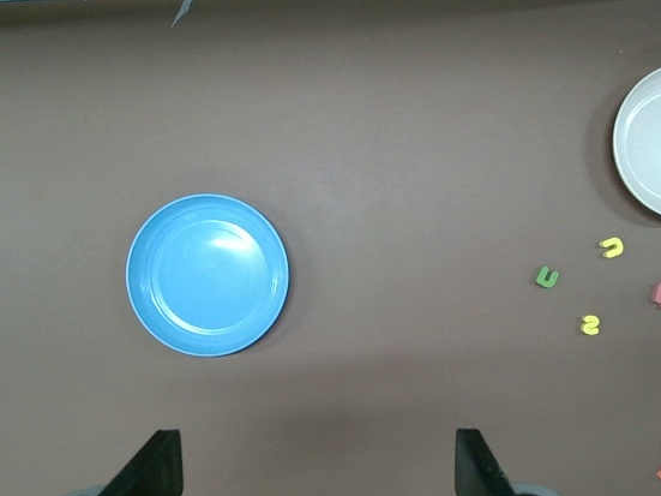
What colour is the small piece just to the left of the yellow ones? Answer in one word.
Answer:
Green
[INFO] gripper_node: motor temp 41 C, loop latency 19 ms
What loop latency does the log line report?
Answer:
The log line reports a loop latency of 19 ms.
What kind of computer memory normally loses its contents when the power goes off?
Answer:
RAM (volatile memory)
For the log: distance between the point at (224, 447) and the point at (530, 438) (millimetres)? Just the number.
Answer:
392
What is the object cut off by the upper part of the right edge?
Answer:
A white plate
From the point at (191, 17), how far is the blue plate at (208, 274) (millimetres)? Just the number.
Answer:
327
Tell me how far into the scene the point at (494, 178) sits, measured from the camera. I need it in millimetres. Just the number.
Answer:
587
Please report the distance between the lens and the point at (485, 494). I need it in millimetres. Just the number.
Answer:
111
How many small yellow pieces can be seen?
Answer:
There are two small yellow pieces.
